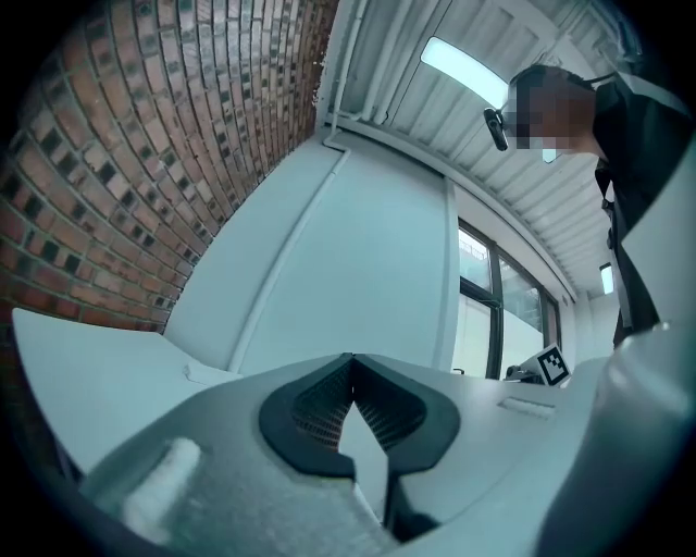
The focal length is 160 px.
* **camera range to point (446, 272) (cm):** 95
* **closer to viewer point (404, 220) vs point (305, 247):** point (305, 247)
* **point (248, 305) z-depth (cm):** 63
* **shallower of point (294, 151) and point (369, 271):** point (369, 271)
* **Euclidean point (294, 151)–point (248, 305) (cm):** 113
* **Distance (point (446, 272), point (369, 271)) (cm):** 52
* **point (355, 158) z-depth (cm):** 115
